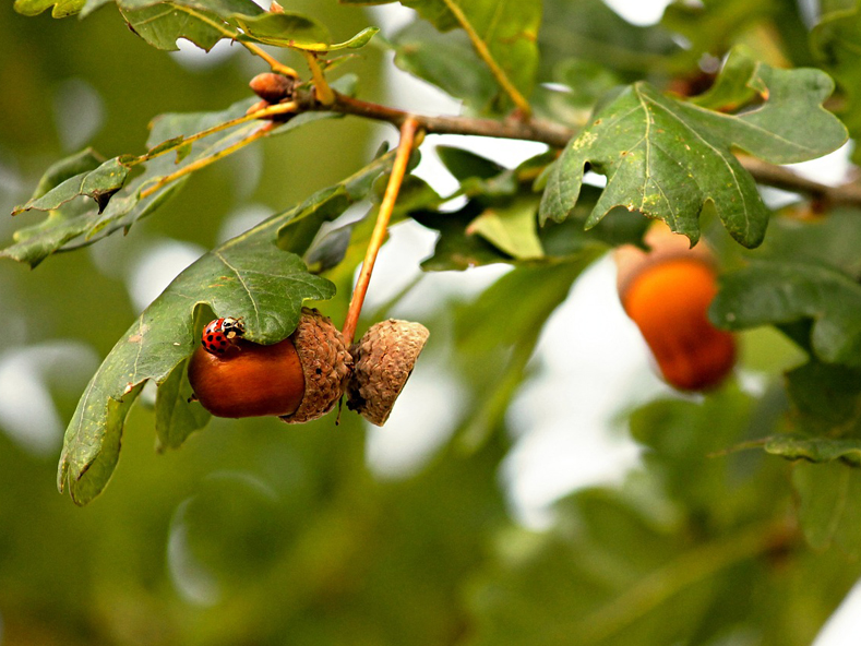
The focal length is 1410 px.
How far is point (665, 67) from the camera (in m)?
0.315
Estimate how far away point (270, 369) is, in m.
0.201
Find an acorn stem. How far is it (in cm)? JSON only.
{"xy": [381, 226], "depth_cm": 20.9}
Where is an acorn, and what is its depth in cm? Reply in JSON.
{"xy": [676, 308], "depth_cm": 28.8}
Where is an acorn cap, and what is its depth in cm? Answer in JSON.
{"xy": [320, 366], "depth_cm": 20.2}
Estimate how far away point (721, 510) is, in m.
0.360
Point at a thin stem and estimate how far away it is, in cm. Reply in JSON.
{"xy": [457, 123], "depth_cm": 23.2}
